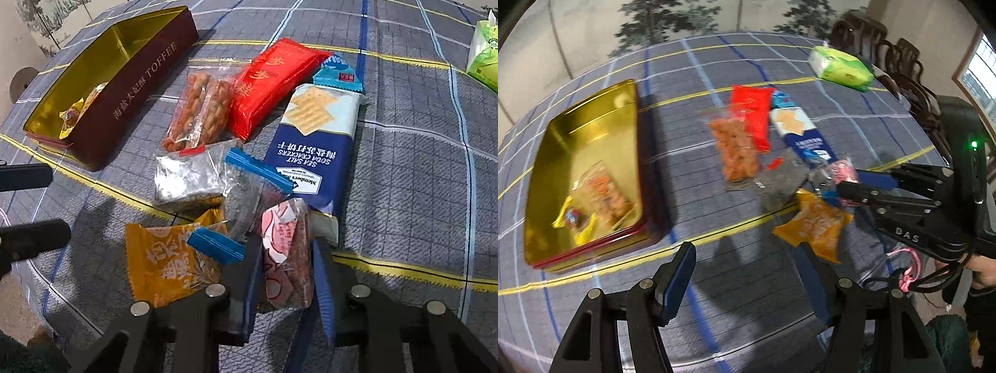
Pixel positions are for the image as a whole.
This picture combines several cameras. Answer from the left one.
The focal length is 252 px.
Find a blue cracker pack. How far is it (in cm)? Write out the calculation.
Position in the image: (316, 143)
Opposite edges: (267, 153), (349, 168)
Apparent size = sqrt((349 - 267)**2 + (168 - 153)**2) = 83 px
True size ~ 5.5 cm
Distance from the camera = focal length * true size / apparent size = 252 * 5.5 / 83 = 16.7 cm
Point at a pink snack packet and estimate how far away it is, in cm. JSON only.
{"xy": [287, 253], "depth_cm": 11.0}
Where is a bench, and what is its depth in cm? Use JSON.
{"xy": [435, 180], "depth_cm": 15.9}
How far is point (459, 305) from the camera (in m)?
0.12
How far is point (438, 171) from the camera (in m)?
0.16
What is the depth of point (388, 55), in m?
0.24
